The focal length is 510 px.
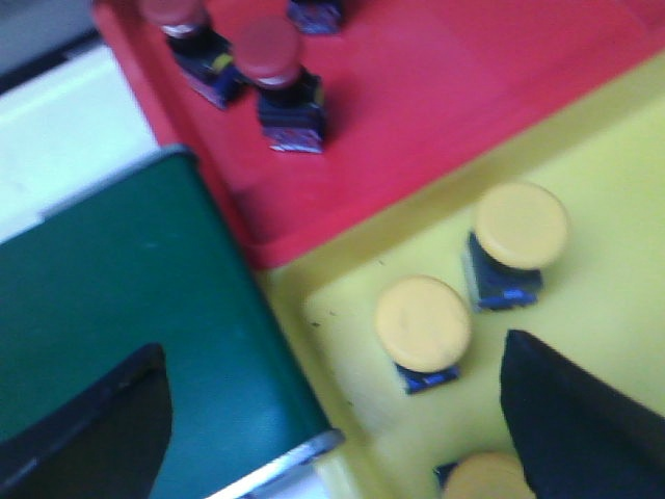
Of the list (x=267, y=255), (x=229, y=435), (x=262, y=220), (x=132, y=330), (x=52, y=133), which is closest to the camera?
(x=229, y=435)

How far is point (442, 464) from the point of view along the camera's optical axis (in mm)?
250

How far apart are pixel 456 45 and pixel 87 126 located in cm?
26.1

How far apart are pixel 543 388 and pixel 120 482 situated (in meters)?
0.078

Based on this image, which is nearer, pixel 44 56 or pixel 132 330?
pixel 132 330

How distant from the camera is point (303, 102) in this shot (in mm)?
293

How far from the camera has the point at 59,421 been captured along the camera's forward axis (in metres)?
0.082

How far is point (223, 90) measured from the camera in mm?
335

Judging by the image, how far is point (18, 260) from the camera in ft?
0.800

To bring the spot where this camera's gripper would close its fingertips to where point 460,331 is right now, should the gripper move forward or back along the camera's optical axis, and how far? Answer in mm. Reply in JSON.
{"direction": "forward", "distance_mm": 84}

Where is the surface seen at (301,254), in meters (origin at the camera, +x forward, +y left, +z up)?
(0.271, 0.015, -0.009)

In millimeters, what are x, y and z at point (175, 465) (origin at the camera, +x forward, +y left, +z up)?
(201, 60, -89)

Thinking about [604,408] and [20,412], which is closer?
[604,408]

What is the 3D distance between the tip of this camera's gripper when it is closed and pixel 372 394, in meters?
0.160

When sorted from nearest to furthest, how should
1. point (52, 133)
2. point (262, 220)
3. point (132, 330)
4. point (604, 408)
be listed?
point (604, 408) → point (132, 330) → point (262, 220) → point (52, 133)

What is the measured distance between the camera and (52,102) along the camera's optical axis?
1.236 ft

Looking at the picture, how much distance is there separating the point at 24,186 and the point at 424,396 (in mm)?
295

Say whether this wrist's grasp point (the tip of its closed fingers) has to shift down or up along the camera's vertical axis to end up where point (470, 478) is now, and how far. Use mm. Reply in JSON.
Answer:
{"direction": "down", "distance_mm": 55}

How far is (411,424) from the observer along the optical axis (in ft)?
0.850

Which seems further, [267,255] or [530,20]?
[530,20]

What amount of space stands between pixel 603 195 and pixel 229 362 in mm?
225

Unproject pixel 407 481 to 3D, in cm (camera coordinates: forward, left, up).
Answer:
(24.9, -3.8, -11.8)

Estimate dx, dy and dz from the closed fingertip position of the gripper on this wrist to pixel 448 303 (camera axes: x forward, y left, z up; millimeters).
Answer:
(89, -45, 6)

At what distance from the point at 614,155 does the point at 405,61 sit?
0.141 m

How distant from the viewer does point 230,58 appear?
318 millimetres

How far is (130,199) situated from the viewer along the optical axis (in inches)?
9.84
